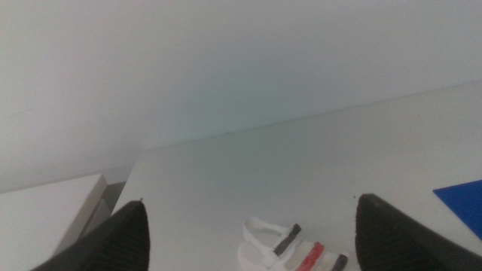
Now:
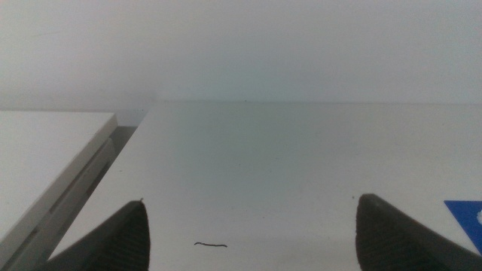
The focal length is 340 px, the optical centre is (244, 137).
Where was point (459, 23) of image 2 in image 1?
[410, 17]
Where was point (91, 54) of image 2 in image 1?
[69, 121]
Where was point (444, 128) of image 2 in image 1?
[421, 118]
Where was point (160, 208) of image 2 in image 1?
[159, 260]
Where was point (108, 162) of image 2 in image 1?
hidden
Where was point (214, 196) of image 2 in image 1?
[210, 235]
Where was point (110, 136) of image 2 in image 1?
[102, 197]
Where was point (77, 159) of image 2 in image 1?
[71, 227]
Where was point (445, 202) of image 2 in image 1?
[434, 191]
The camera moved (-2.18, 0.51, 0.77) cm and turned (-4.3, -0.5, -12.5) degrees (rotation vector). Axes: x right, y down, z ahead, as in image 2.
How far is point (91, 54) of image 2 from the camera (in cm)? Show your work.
Same point in image 1: (69, 121)
Lens distortion: small
With the camera's turn undone = (69, 121) rotated by (4.3, 0.5, 12.5) degrees = (81, 58)
Parallax in x = 81 - 91 = -10 px
Pixels from centre = 81 - 244 = -163 px
Depth = (focal length · move right - pixels from centre · move ahead) / parallax = (340 · (-2.18) - (-163) · 0.77) / (-10) = (-741.2 - (-125.51)) / (-10) = -615.69 / (-10) = 61.6 cm
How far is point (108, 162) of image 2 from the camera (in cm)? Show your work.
Same point in image 1: hidden, so can't triangulate
Estimated depth ≈ 55.8 cm
